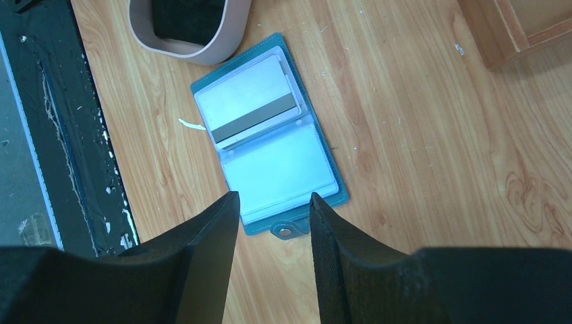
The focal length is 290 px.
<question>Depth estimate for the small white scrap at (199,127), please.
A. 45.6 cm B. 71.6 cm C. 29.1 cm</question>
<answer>C. 29.1 cm</answer>
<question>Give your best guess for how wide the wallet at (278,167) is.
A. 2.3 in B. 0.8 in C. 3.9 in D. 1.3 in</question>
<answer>C. 3.9 in</answer>
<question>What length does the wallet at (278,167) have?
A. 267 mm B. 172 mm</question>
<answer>B. 172 mm</answer>
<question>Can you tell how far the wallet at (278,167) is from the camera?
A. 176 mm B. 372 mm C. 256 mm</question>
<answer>C. 256 mm</answer>
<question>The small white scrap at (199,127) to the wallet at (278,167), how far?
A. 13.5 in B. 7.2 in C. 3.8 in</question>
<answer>C. 3.8 in</answer>
